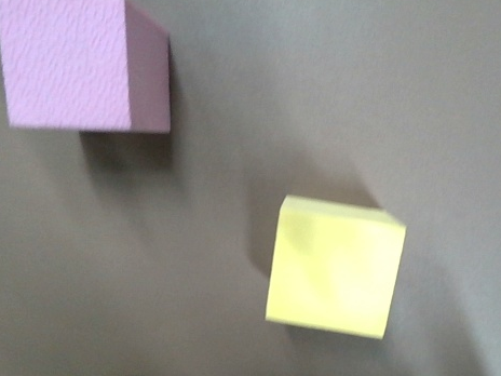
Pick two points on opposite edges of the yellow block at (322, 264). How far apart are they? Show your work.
Actual span ≈ 6.3 cm
Edge pixels: (273, 257), (395, 276)
Span in the image = √((395 − 273)² + (276 − 257)²) = 123 px
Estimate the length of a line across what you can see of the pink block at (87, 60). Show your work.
Actual span ≈ 8.2 cm
Edge pixels: (1, 57), (167, 63)
Span in the image = √((167 − 1)² + (63 − 57)²) = 166 px
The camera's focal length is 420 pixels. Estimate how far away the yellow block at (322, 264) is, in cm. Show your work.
Depth = focal length × actual span / span in the image = 420 × 6.3 / 123 = 21.5 cm
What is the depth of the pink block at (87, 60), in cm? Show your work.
Depth = focal length × actual span / span in the image = 420 × 8.2 / 166 = 20.7 cm
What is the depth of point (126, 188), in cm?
26.9
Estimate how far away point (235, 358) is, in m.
0.292
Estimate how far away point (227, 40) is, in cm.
24.9
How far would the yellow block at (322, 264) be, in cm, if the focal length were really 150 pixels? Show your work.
Depth = focal length × actual span / span in the image = 150 × 6.3 / 123 = 7.7 cm
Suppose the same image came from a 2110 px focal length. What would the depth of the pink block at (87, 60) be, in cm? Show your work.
Depth = focal length × actual span / span in the image = 2110 × 8.2 / 166 = 104.2 cm
